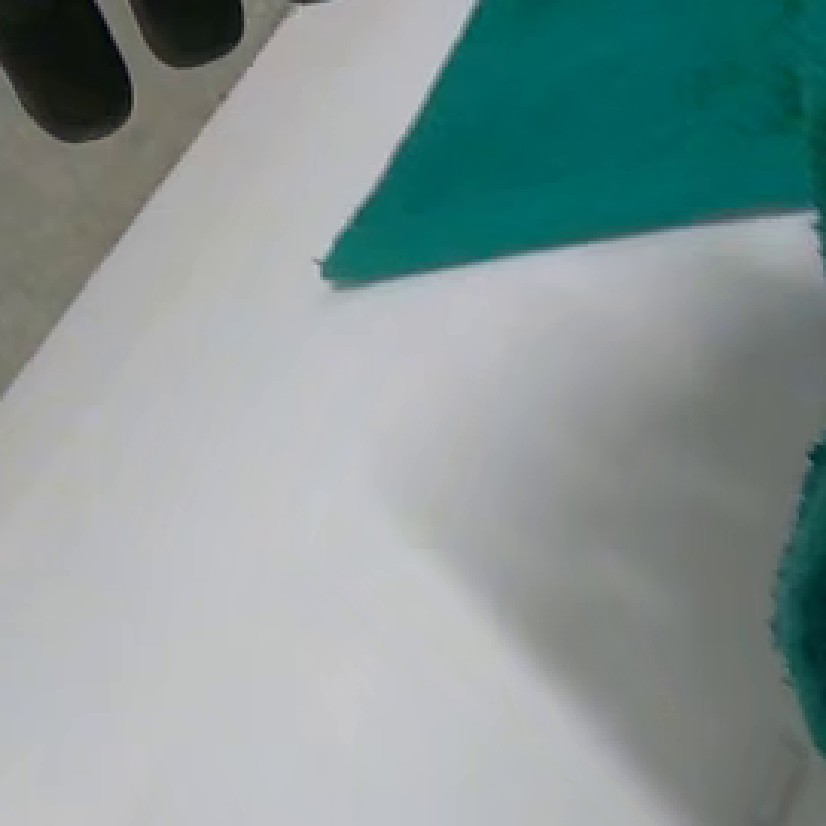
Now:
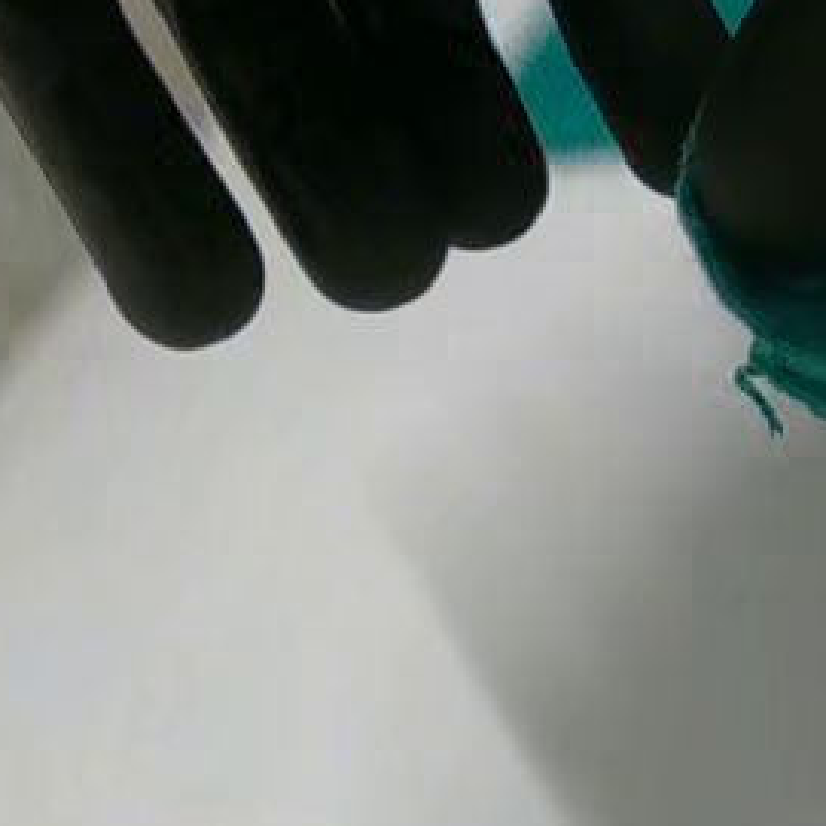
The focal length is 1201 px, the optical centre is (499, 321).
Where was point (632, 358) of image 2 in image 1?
[517, 454]
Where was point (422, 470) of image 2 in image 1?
[333, 575]
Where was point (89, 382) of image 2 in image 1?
[27, 493]
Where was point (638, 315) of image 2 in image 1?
[522, 411]
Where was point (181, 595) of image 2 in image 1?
[118, 712]
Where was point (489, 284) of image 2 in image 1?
[389, 383]
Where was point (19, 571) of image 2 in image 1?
out of view
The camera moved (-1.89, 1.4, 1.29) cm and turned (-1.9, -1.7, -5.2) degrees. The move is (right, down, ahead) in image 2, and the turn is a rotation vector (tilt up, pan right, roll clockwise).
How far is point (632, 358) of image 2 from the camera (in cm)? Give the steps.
Match in image 1: (517, 454)
Lens distortion: small
Corrected for the turn = (517, 454) rotated by (1.9, 1.7, 5.2) degrees = (542, 417)
Parallax in x = 542 − 632 = -90 px
Pixels from centre = 542 − 499 = 43 px
Depth = (focal length × move right − pixels from centre × move ahead) / parallax = (1201 × (-1.89) − 43 × 1.29) / (-90) = (-2269.89 − 55.47) / (-90) = -2325.36 / (-90) = 25.8 cm
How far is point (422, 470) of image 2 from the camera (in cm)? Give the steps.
Match in image 1: (333, 575)
Lens distortion: small
Corrected for the turn = (333, 575) rotated by (1.9, 1.7, 5.2) degrees = (350, 519)
Parallax in x = 350 − 422 = -72 px
Pixels from centre = 350 − 499 = -149 px
Depth = (focal length × move right − pixels from centre × move ahead) / parallax = (1201 × (-1.89) − (-149) × 1.29) / (-72) = (-2269.89 − (-192.21)) / (-72) = -2077.68 / (-72) = 28.9 cm
